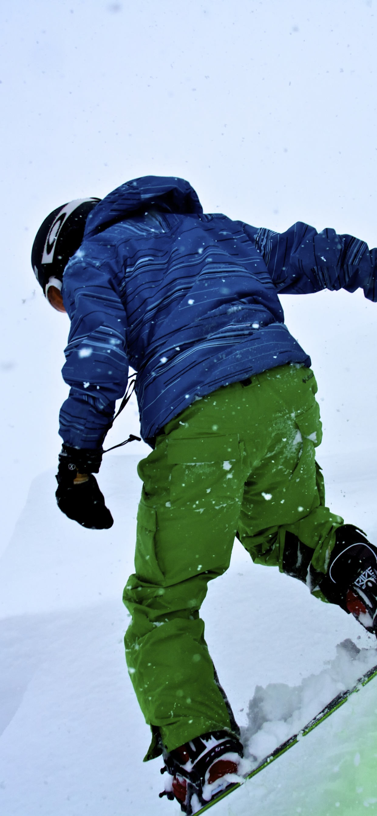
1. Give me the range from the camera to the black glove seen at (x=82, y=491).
About 1.38m.
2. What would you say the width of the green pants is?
About 0.42m.
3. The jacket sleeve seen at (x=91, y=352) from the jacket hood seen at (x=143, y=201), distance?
About 0.42m.
